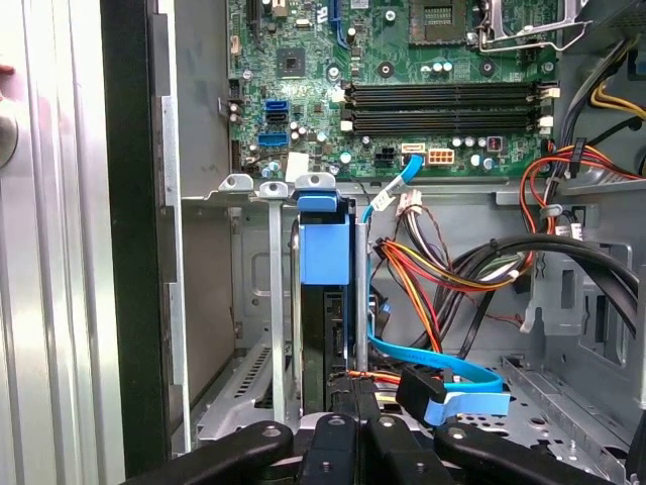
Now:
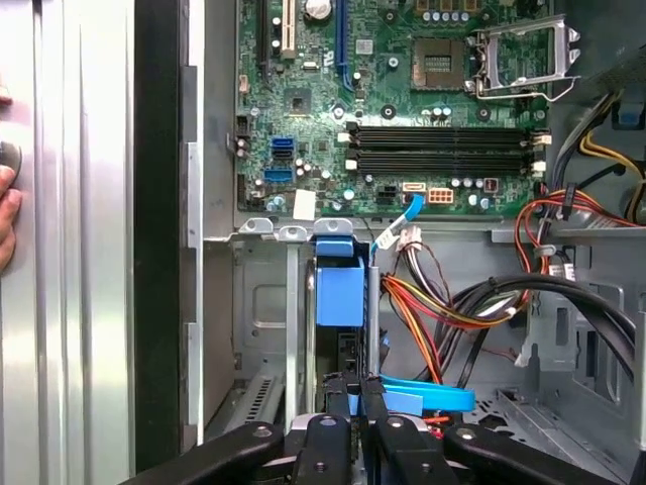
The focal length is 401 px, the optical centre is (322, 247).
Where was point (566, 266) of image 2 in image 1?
[573, 226]
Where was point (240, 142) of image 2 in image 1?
[233, 107]
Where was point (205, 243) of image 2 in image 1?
[185, 202]
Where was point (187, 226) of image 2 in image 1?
[164, 184]
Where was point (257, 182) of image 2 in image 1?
[252, 147]
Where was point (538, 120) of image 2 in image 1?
[546, 73]
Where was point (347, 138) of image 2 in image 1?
[343, 99]
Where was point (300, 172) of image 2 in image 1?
[295, 136]
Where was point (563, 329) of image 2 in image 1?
[569, 292]
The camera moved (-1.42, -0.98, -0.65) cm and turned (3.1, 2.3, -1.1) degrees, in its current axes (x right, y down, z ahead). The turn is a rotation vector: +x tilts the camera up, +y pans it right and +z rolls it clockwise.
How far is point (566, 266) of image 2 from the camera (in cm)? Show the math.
Match in image 1: (573, 226)
Lens distortion: small
With the camera's turn undone = (573, 226) rotated by (-3.1, -2.3, 1.1) degrees = (551, 253)
Parallax in x = 551 − 566 = -15 px
Pixels from centre = 551 − 322 = 229 px
Depth = (focal length × move right − pixels from centre × move ahead) / parallax = (401 × (-1.42) − 229 × (-0.65)) / (-15) = (-569.42 − (-148.85)) / (-15) = -420.57 / (-15) = 28.0 cm
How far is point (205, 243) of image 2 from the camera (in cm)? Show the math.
Match in image 1: (185, 202)
Lens distortion: small
With the camera's turn undone = (185, 202) rotated by (-3.1, -2.3, 1.1) degrees = (168, 221)
Parallax in x = 168 − 205 = -37 px
Pixels from centre = 168 − 322 = -154 px
Depth = (focal length × move right − pixels from centre × move ahead) / parallax = (401 × (-1.42) − (-154) × (-0.65)) / (-37) = (-569.42 − 100.1) / (-37) = -669.52 / (-37) = 18.1 cm
